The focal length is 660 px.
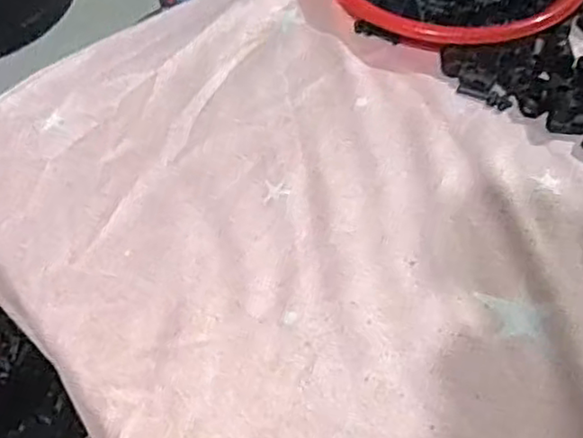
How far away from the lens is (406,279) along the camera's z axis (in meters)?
0.301

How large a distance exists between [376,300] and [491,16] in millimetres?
188

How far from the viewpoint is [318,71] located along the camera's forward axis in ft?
1.254

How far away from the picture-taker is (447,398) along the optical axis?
0.270 metres

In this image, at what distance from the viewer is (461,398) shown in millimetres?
269

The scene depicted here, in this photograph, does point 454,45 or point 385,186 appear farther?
point 454,45

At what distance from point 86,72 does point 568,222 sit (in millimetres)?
273

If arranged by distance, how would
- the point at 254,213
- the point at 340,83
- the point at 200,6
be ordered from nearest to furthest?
the point at 254,213 → the point at 340,83 → the point at 200,6

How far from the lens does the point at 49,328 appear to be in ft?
0.965

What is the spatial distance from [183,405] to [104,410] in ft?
0.106

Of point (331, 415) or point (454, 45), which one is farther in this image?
point (454, 45)

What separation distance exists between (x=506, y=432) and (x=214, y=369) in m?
0.118

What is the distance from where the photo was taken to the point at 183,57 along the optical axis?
388 millimetres

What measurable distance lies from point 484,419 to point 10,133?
275 mm

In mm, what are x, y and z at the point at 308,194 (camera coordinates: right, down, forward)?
(8, -13, 331)

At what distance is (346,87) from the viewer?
0.372 m

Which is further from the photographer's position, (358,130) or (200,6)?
(200,6)

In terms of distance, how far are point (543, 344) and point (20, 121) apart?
286 mm

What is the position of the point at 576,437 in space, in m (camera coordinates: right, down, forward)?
(0.107, 0.082, 0.252)

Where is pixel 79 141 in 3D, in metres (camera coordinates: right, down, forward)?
(-0.114, -0.041, 0.355)

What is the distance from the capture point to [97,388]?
27.6 centimetres

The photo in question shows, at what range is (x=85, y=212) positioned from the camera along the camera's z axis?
329mm

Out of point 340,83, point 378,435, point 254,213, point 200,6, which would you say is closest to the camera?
point 378,435
